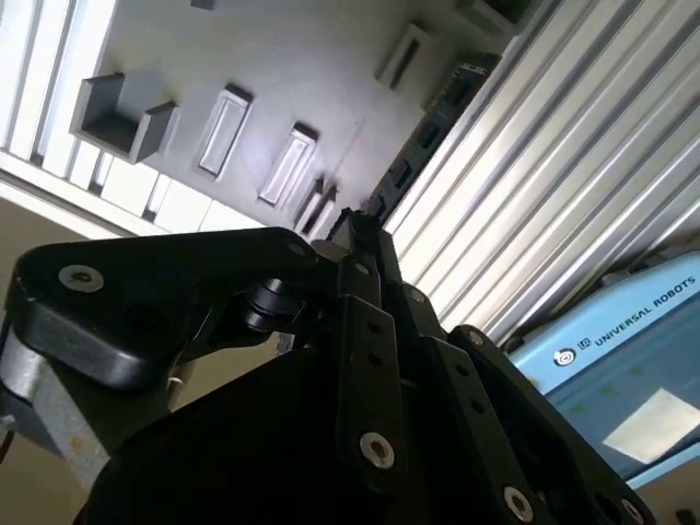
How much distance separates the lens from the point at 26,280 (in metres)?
0.065

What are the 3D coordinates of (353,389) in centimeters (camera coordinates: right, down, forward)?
(0.1, 2.1, 7.1)

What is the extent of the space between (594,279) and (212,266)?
0.338 metres

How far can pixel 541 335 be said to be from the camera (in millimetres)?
327

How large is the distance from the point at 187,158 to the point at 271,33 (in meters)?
0.096

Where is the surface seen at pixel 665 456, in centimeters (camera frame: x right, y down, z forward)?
(29.1, 17.9, 39.4)

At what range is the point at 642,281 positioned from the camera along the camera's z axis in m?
0.305

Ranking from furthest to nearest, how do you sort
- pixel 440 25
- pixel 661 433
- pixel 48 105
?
pixel 661 433 → pixel 48 105 → pixel 440 25

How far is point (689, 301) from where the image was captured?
0.313 m

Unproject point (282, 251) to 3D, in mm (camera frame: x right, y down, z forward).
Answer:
(-16, -3, 105)

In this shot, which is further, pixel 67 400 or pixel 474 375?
pixel 474 375

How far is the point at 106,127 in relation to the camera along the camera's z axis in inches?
10.08

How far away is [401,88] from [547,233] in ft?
0.508

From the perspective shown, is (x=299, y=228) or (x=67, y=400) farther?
(x=299, y=228)

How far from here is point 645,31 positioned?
0.260 m

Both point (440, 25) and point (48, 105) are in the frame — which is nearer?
point (440, 25)

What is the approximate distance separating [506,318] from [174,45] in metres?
0.312

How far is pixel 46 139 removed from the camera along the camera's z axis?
28.8 cm

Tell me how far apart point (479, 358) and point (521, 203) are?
0.235m

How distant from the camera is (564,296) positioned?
35.0cm

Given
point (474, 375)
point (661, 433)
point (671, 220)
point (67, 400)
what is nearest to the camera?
point (67, 400)

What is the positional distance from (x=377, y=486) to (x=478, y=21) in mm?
252

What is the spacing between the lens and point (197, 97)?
10.58 inches
